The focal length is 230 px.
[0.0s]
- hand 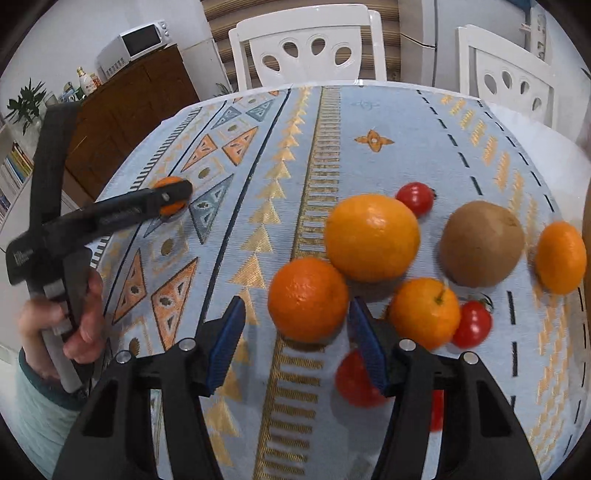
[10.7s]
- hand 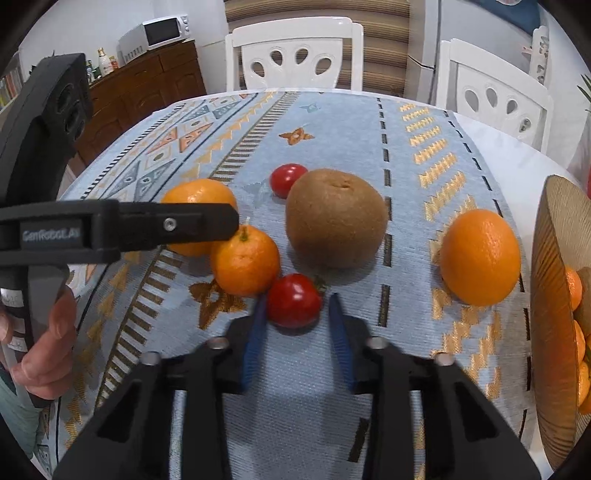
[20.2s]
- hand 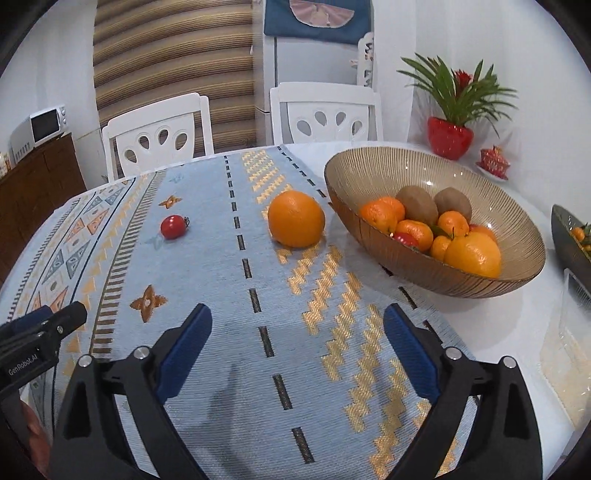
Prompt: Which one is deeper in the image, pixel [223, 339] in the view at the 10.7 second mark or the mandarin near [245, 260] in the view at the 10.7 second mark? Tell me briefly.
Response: The farther one is the mandarin near [245, 260] in the view at the 10.7 second mark.

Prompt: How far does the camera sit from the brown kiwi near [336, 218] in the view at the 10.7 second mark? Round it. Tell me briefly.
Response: The depth is 4 inches.

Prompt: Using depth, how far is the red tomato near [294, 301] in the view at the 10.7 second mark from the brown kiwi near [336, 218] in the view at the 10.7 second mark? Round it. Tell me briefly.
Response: It's about 2 inches.

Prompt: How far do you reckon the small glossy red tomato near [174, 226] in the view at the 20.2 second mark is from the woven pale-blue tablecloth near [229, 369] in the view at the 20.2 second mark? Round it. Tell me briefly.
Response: I'd say 7 inches.

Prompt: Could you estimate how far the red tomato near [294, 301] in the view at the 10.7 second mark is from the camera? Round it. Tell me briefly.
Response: I'd estimate 4 inches.

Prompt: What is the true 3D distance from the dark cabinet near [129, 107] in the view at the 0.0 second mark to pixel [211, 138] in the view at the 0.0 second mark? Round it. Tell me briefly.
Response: Approximately 45 inches.

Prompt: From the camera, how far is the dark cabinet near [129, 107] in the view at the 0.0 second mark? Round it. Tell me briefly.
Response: That's 33 inches.

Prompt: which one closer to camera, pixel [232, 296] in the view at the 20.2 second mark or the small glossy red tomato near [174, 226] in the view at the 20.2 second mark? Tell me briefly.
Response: Pixel [232, 296] in the view at the 20.2 second mark is closest.

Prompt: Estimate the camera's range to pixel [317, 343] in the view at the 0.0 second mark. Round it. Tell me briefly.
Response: Looks like 5 inches.

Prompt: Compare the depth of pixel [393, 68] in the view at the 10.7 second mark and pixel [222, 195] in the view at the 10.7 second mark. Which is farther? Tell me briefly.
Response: It's pixel [393, 68] in the view at the 10.7 second mark.

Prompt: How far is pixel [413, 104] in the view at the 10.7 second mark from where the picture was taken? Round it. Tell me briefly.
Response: I'd say 12 inches.

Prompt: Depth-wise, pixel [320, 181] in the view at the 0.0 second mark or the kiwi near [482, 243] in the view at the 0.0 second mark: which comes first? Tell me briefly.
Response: The kiwi near [482, 243] in the view at the 0.0 second mark is closest.

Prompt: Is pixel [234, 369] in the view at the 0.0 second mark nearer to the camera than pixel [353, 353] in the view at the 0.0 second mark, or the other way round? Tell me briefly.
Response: Going with pixel [353, 353] in the view at the 0.0 second mark.

